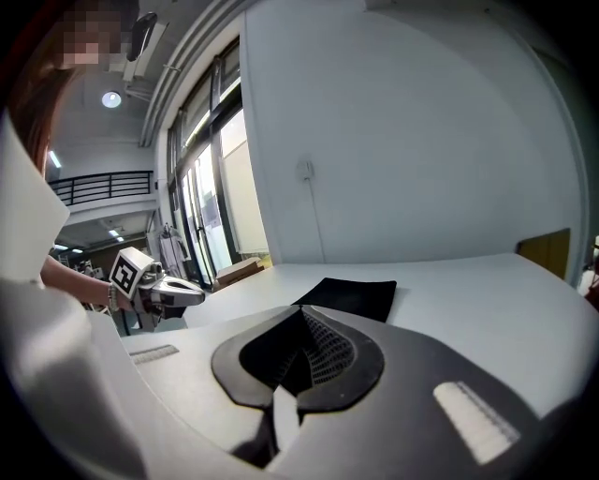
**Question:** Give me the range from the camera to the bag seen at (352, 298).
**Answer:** 13.8 inches

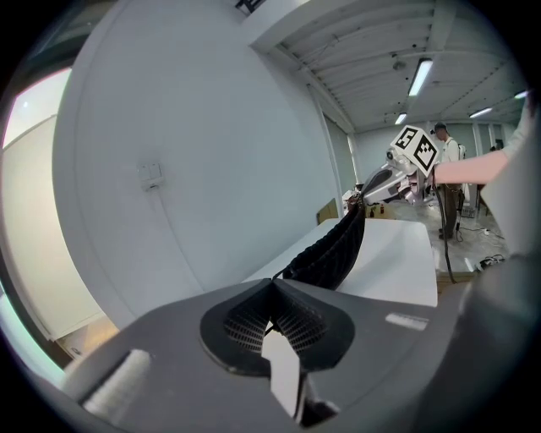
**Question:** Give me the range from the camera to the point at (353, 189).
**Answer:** 140.9 inches

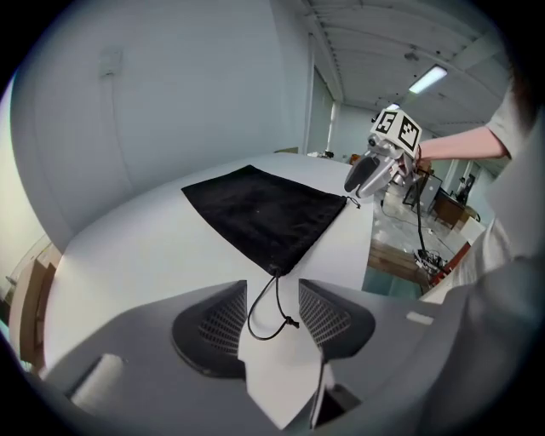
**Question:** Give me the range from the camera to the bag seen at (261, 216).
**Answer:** 8.7 inches

